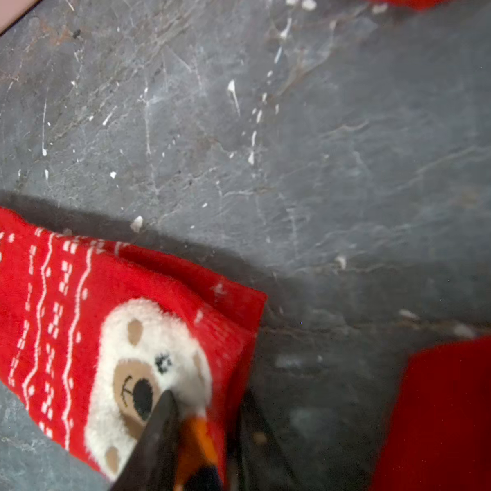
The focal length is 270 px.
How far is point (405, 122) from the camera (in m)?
0.07
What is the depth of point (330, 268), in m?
0.08
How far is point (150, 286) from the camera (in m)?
0.10
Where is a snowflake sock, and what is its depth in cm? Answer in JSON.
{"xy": [100, 324], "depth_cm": 11.2}
